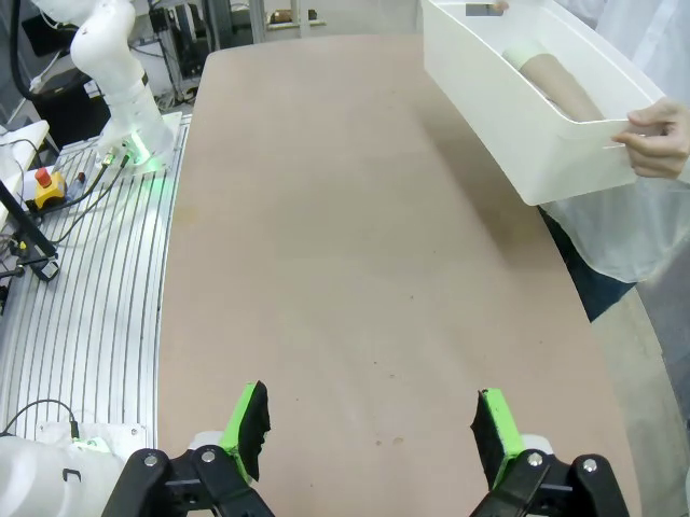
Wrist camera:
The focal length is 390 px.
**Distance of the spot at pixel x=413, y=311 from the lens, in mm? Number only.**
501

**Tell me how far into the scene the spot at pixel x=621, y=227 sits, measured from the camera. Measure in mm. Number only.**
518

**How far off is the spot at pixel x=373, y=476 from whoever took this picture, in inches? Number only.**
15.4

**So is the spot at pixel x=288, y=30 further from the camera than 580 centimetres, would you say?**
No.

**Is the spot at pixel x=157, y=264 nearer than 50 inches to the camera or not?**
Yes.

